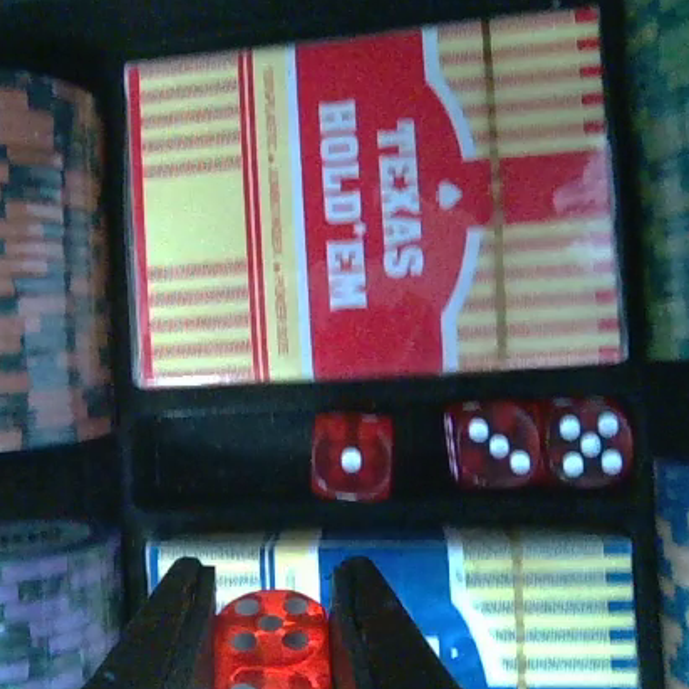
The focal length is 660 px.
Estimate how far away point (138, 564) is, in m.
0.13
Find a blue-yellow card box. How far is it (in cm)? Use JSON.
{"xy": [547, 621], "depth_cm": 11.8}
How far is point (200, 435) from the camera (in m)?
0.14
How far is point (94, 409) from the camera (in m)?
0.13
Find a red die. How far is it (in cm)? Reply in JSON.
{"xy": [270, 674], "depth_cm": 8.5}
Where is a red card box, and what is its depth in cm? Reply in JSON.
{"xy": [379, 233], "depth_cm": 12.3}
